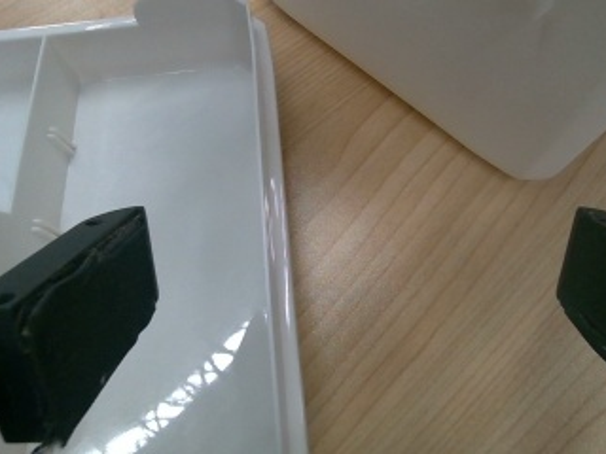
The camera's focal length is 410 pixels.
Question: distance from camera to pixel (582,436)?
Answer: 11.7cm

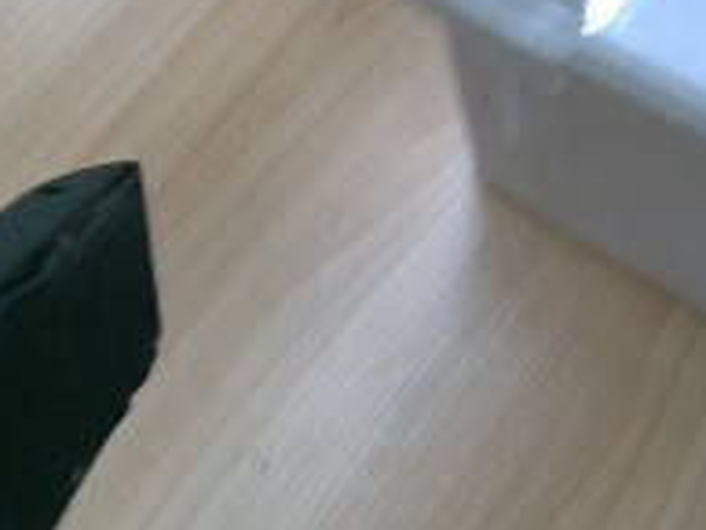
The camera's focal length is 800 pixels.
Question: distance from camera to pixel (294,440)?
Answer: 26.1cm

